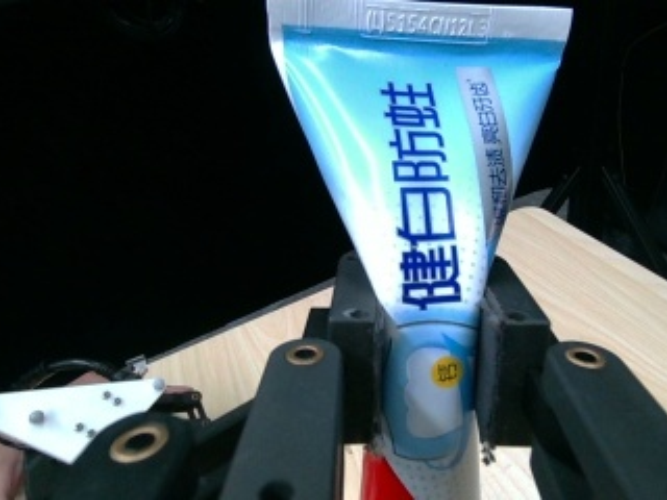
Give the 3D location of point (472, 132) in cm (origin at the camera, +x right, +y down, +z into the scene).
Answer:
(2.5, -2.1, 8.0)

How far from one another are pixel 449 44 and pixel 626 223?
4.379 feet

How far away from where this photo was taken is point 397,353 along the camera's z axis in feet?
0.25

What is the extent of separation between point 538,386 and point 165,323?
3.145ft

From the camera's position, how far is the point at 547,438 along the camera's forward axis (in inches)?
2.55

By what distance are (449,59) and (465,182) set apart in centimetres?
2.4

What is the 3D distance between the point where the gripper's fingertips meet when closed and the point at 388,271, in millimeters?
34

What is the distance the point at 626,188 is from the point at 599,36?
16.38 inches

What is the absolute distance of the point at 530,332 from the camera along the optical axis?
0.07 meters

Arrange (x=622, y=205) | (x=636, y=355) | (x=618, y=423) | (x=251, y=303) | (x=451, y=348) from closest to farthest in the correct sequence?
(x=618, y=423)
(x=451, y=348)
(x=636, y=355)
(x=251, y=303)
(x=622, y=205)

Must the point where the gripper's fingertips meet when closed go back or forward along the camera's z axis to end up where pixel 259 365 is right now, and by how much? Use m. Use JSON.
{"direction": "forward", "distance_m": 0.336}

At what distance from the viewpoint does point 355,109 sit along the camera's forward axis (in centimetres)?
8.1

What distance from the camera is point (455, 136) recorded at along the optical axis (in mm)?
80

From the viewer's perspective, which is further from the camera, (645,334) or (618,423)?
(645,334)

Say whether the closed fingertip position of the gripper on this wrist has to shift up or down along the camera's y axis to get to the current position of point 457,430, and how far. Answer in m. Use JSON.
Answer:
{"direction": "down", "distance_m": 0.026}

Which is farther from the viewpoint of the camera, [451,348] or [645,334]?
[645,334]

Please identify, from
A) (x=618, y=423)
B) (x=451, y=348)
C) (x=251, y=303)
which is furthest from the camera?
(x=251, y=303)

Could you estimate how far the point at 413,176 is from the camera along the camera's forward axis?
79 millimetres

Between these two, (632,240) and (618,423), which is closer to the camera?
(618,423)

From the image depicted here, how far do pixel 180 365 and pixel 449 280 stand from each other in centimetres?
44.9

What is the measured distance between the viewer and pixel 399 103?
81 millimetres

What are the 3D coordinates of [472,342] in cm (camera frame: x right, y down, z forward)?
(2.4, 1.6, 7.8)

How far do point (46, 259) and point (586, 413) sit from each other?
0.91 metres

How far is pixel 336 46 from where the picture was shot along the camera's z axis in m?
0.08

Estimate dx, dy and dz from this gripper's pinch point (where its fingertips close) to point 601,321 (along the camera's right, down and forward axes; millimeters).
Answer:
(221, 58, 273)

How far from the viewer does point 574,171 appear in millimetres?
1260

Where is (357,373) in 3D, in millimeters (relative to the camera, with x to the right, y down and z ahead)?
(4, 20, 74)
